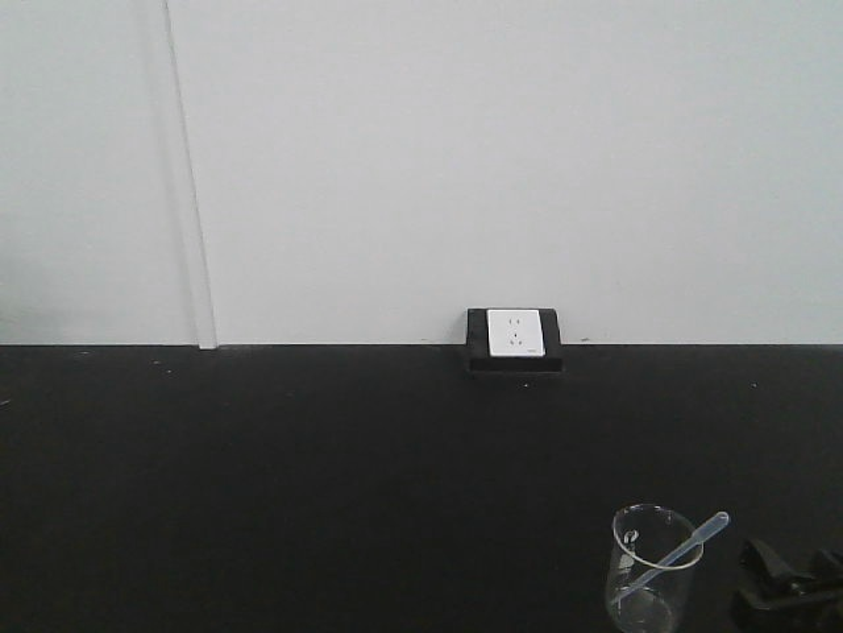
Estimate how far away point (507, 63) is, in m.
0.92
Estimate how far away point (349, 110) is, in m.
0.94
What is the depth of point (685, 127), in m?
0.97
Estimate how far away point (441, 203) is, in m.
1.00
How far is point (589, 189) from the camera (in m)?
1.00
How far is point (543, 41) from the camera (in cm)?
91.1
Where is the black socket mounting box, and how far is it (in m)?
(501, 339), 1.027 m
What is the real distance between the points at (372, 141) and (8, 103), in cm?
52.0
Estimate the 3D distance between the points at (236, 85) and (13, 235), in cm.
43.5
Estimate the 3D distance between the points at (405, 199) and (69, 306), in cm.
58.8
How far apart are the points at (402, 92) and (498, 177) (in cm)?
18.9
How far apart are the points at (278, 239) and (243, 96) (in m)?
0.22
